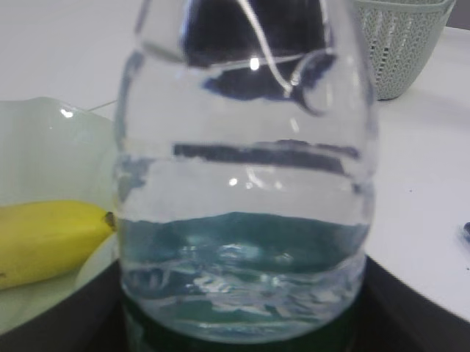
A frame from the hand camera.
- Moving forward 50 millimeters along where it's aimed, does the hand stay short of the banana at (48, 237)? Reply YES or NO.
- NO
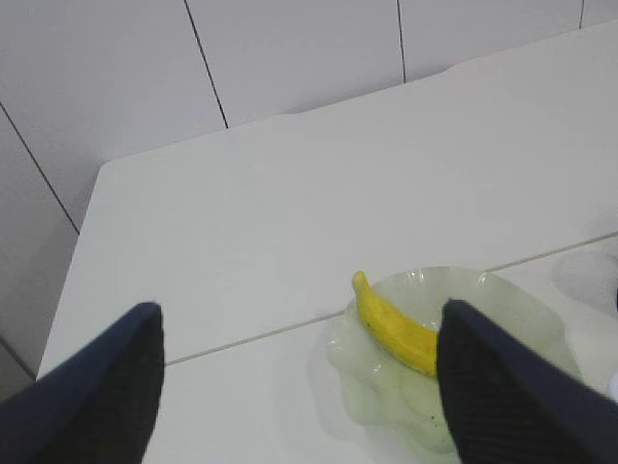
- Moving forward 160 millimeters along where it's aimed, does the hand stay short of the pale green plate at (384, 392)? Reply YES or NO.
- YES
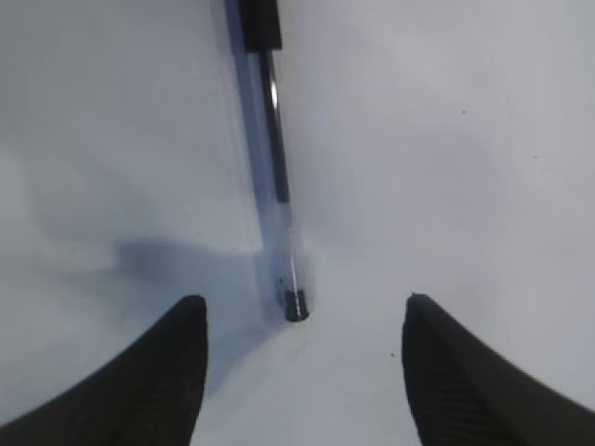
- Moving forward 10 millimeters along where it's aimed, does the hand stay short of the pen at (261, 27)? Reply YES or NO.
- YES
